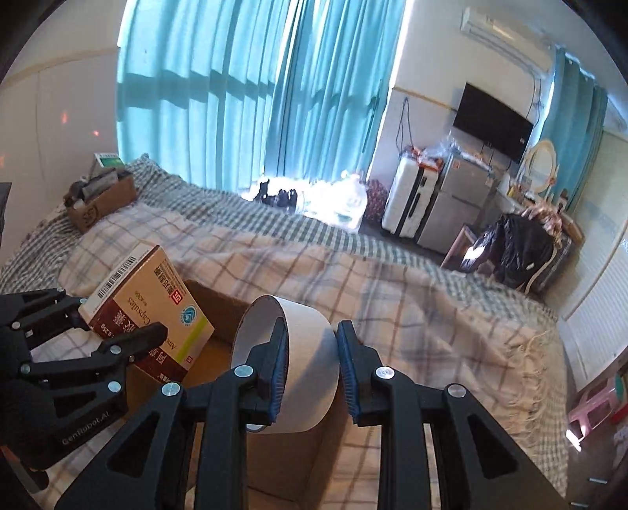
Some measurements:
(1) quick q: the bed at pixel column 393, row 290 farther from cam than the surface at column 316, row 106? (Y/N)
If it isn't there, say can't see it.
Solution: N
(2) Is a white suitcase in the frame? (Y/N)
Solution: Y
